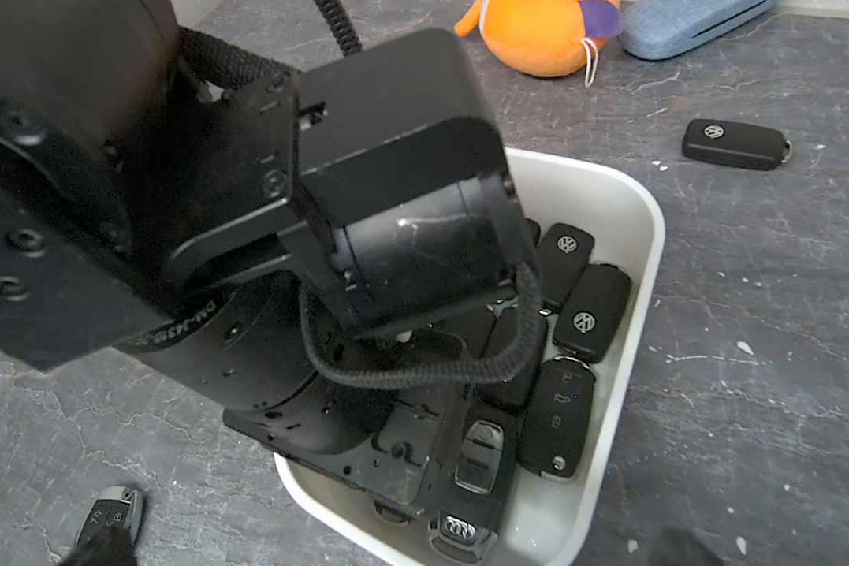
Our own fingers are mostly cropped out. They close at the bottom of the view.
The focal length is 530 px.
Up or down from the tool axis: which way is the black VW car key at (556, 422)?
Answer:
down
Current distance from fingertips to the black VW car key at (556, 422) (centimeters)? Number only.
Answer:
22.5
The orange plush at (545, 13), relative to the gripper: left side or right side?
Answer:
right
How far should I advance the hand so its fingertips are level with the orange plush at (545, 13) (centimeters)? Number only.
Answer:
40.8
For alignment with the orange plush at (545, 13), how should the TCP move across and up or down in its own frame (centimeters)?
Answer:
right 11.6, then up 5.5
